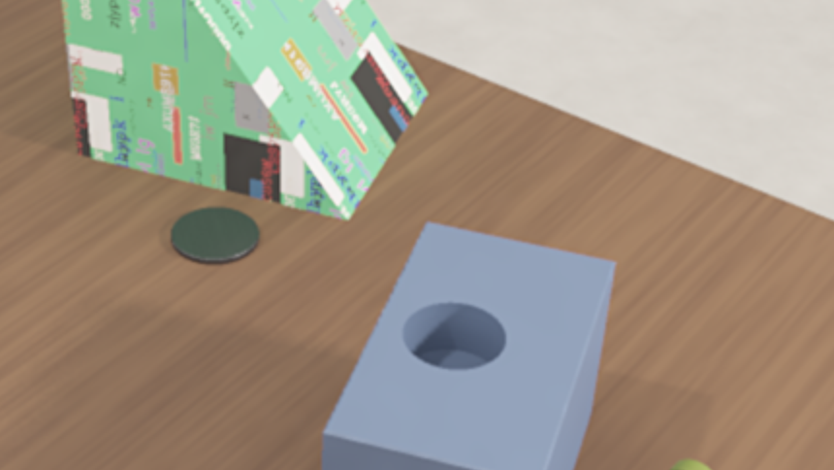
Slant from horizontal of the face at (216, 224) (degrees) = 0
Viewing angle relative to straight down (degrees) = 53
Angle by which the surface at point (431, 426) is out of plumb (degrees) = 90
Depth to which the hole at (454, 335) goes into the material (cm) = 1.3
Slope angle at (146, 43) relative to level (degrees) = 90
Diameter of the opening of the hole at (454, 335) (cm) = 2.2
